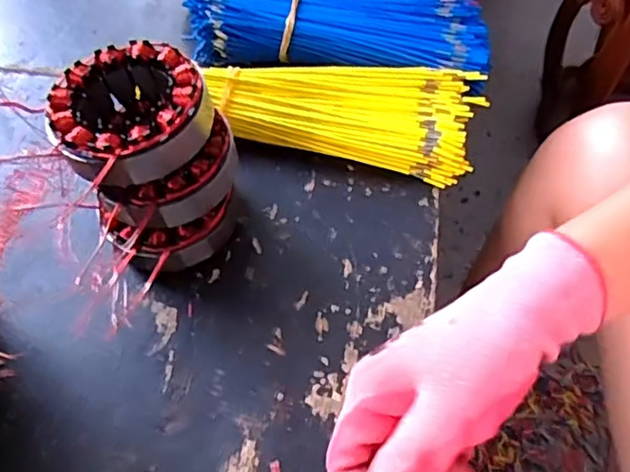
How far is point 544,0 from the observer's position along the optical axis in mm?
1353

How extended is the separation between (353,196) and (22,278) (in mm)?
228

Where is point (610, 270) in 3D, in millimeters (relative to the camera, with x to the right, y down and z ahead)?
(145, 17, 297)

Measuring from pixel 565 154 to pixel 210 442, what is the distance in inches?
13.39

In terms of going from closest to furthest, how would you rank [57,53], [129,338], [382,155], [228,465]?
[228,465] → [129,338] → [382,155] → [57,53]

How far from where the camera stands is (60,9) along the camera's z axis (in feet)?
1.780

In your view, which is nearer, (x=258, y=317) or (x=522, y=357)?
(x=522, y=357)

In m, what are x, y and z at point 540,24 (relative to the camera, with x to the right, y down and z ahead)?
(0.510, -0.479, 1.346)

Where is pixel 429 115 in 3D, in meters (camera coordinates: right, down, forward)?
(0.082, -0.086, 0.428)

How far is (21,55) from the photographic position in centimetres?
51.1

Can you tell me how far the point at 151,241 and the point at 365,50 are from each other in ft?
0.725

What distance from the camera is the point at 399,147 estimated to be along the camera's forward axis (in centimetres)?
41.7

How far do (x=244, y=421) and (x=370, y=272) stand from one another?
0.119 meters

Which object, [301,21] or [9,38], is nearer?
[301,21]

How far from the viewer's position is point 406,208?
41.4cm

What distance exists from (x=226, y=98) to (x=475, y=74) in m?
0.183

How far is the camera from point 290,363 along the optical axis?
1.182ft

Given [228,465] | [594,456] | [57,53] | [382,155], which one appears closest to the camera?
[228,465]

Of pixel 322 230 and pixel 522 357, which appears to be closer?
pixel 522 357

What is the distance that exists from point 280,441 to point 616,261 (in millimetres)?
198

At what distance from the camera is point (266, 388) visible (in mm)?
352

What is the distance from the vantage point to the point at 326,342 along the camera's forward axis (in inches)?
14.40

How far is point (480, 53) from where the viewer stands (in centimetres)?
45.0
